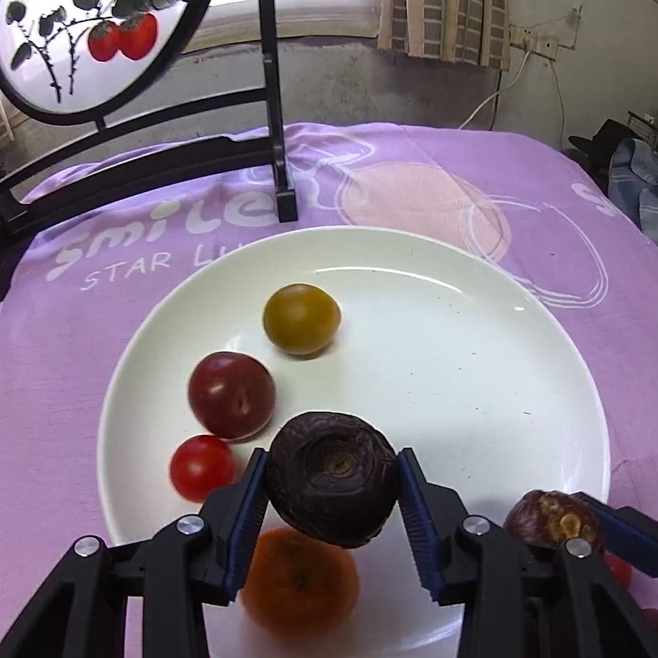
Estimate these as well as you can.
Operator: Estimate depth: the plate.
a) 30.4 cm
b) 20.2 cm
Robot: b
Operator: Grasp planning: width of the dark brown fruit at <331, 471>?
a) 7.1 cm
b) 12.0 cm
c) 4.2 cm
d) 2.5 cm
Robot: c
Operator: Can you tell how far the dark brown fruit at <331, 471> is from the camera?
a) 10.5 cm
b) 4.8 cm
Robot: a
